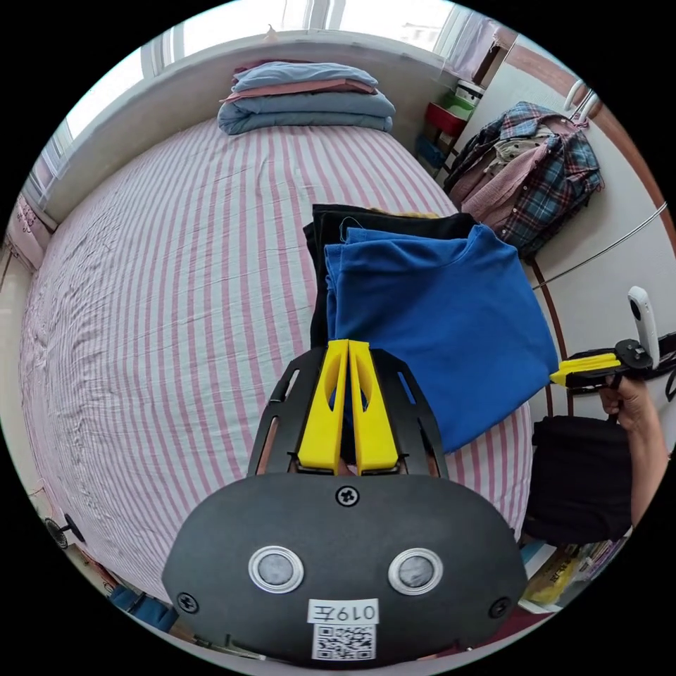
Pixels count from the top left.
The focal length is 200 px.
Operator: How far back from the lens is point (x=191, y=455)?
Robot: Approximately 173 millimetres.
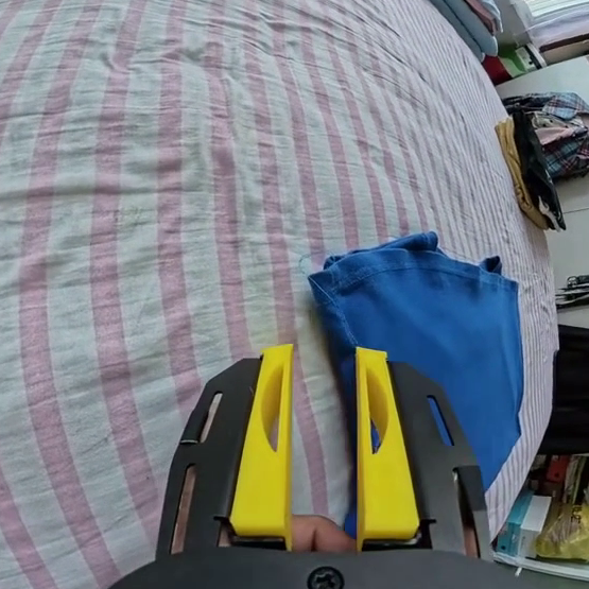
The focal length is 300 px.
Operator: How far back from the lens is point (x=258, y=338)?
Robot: Approximately 192 millimetres.
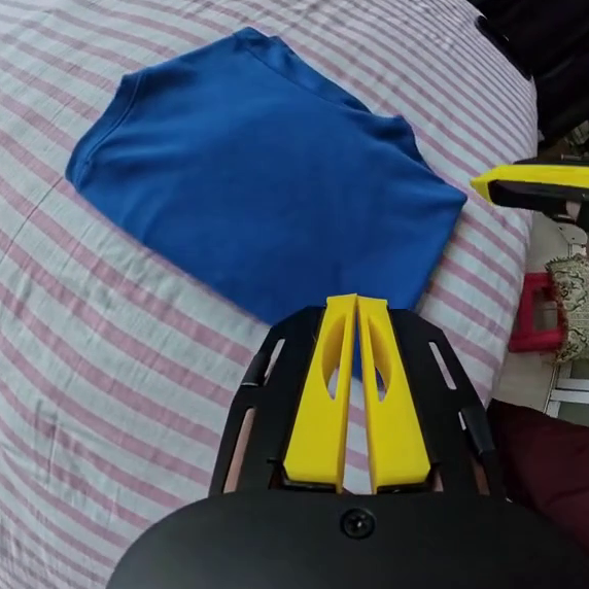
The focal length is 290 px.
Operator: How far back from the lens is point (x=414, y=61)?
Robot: Approximately 351 millimetres.
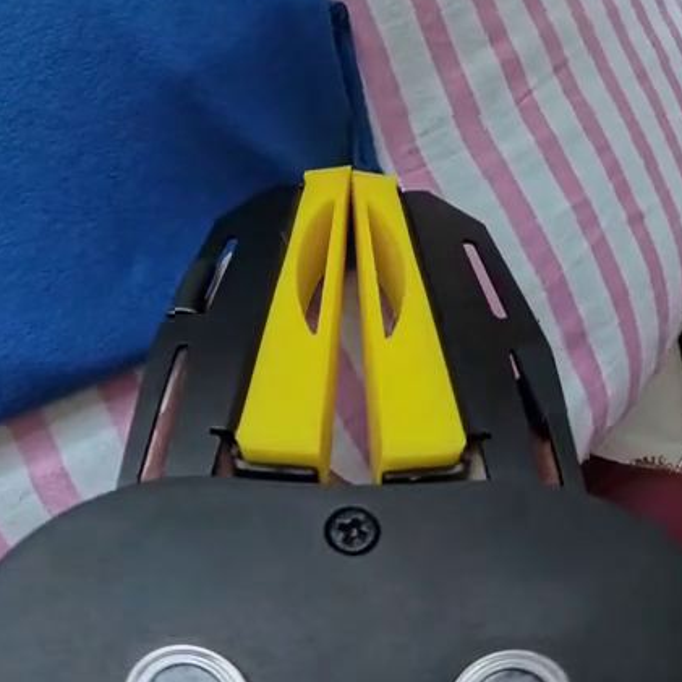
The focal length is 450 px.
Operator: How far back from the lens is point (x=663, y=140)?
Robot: Approximately 251 millimetres.
